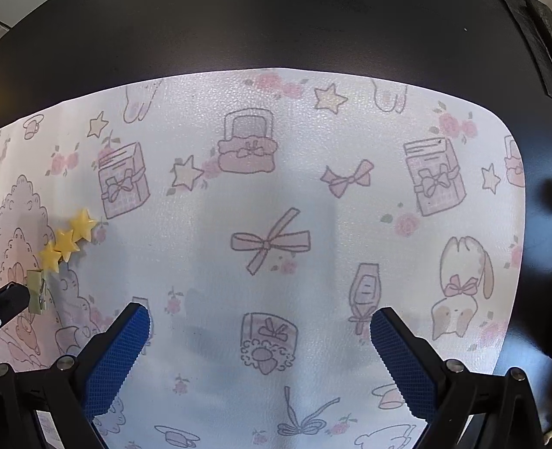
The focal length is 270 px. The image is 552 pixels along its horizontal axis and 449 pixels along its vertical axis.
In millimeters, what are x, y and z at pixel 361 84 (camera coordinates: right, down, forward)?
(47, -76, 125)

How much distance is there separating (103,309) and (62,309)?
0.148 feet

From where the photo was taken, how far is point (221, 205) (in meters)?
0.13

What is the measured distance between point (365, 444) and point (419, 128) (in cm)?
19.7

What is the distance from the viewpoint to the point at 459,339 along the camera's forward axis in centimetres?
12.1

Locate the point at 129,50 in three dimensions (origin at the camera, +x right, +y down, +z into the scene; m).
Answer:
(-0.098, -0.121, 0.134)

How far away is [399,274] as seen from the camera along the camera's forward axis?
124mm

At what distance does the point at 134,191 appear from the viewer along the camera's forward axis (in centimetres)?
13.2

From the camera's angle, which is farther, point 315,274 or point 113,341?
point 315,274

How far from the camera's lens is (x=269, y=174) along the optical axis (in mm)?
128

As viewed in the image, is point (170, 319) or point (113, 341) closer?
point (113, 341)

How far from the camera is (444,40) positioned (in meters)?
0.12

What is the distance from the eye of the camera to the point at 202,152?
130 mm

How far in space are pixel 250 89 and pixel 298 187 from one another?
0.06 m

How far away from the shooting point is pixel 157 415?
0.433ft

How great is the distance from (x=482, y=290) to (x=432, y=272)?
0.04m

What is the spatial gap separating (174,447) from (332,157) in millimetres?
217

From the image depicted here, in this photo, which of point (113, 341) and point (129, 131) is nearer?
point (113, 341)

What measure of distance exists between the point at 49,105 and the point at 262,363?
0.794 ft

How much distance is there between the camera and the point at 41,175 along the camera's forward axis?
13.7 centimetres

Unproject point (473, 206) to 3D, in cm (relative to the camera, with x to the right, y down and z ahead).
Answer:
(11.4, -1.1, 12.1)
